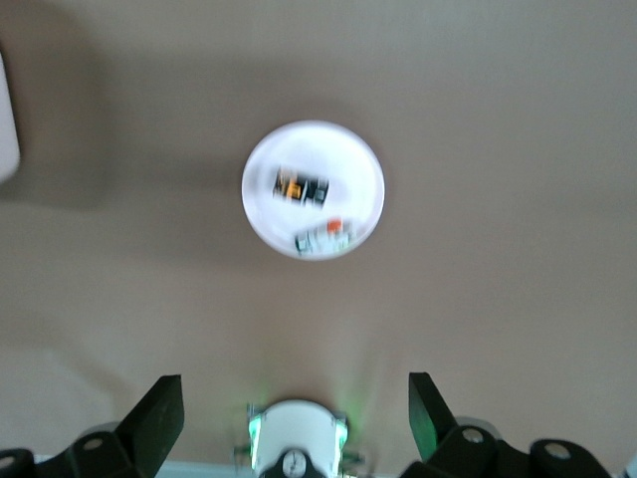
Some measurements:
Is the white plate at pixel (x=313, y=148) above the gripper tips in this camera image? yes
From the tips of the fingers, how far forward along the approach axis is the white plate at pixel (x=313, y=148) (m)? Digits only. 0.338
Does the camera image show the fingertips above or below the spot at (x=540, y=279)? below
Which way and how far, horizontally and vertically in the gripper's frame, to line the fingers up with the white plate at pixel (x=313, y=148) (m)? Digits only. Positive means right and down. [0.004, -0.137]
